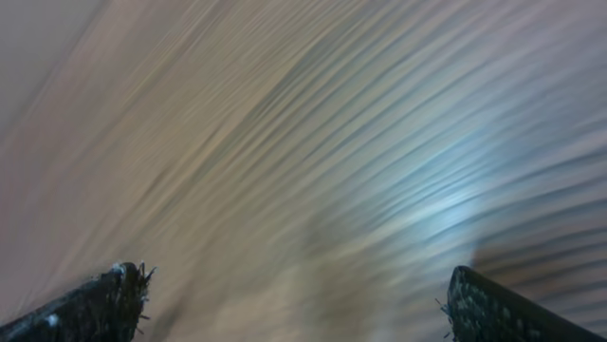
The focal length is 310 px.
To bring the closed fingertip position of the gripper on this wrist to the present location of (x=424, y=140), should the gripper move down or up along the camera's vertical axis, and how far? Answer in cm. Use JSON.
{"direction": "up", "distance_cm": 4.9}

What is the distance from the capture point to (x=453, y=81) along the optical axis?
151 mm

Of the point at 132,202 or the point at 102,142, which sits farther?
the point at 102,142

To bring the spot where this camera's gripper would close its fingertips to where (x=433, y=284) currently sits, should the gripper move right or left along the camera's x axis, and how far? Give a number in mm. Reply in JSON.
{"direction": "right", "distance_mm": 62}

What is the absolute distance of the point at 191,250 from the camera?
226 millimetres

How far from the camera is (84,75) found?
1.181 ft

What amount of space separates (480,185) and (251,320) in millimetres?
151

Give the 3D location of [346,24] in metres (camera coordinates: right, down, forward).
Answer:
(0.028, -0.088, 0.187)

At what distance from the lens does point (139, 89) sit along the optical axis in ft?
0.962

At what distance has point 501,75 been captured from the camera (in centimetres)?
14.1

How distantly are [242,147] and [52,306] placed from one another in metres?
0.157

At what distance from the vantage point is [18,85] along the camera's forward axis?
0.406m

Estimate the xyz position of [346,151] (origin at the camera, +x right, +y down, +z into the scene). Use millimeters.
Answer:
(26, -10, 175)

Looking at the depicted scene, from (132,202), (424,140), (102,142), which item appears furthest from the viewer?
(102,142)

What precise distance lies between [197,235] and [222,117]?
89 mm

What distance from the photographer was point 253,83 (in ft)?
0.718

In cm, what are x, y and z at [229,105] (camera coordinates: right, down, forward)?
(-5.2, -4.7, 22.8)

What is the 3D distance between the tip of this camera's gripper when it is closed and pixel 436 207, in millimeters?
85

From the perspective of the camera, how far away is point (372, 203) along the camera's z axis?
16.3cm

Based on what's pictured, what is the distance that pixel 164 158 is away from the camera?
258mm

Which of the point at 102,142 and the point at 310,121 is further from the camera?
the point at 102,142

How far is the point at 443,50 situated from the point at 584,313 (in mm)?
126

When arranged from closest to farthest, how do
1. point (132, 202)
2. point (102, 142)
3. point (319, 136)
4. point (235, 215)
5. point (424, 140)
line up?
point (424, 140) → point (319, 136) → point (235, 215) → point (132, 202) → point (102, 142)

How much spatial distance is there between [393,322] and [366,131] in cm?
9.8

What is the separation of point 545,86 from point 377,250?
105mm

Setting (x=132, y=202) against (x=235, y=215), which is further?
(x=132, y=202)

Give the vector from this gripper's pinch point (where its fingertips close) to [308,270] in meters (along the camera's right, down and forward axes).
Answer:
(0.005, 0.023, 0.081)
